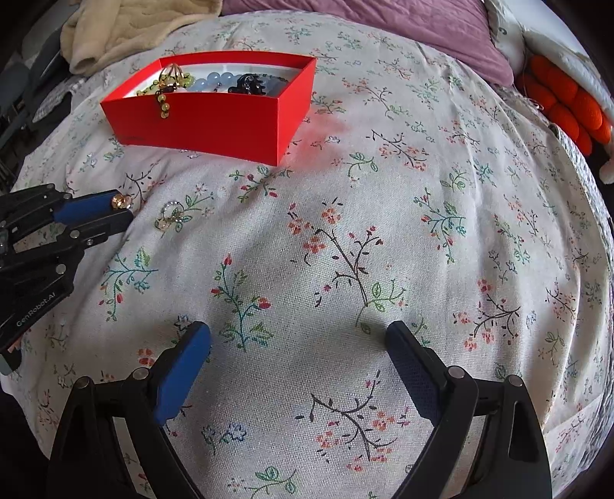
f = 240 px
Question: what depth is the floral bedspread at (345,215) at
Measure in centimetres. Roughly is fine. Spell it out.
Answer: fifteen centimetres

Question: Now determine: the spot at (332,402) or the spot at (97,239), which is farther from the camera?
Answer: the spot at (97,239)

Question: What's the depth of the spot at (395,177) in this frame? Measure in centimetres. Roughly is fine. Spell it out.
Answer: sixteen centimetres

Question: How far does the spot at (243,98) lie from the point of view of this shot? Measure in centimetres. Roughly is fine. Spell it out.
Answer: twelve centimetres

Question: how far away is the floral bedspread at (345,215) from the spot at (395,177)
Measure in centimetres. Roughly is fine. Spell it out.
Answer: six centimetres

Question: Given 20 centimetres, is the spot at (370,345) nearer the camera than that?
Answer: yes

